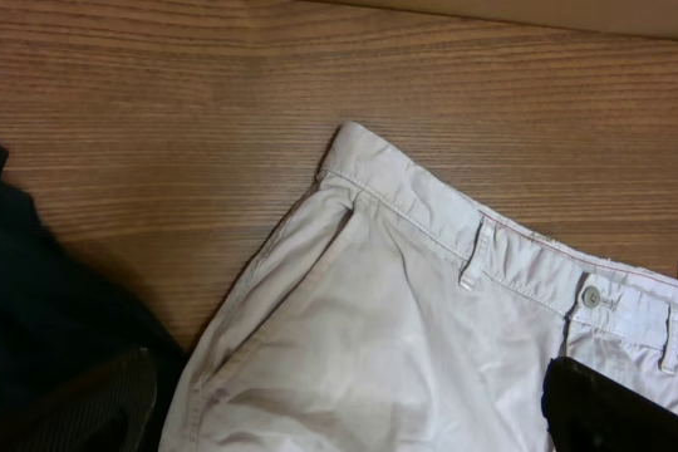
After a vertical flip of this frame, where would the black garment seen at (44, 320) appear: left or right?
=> left
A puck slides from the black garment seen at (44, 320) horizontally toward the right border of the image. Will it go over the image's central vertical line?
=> yes
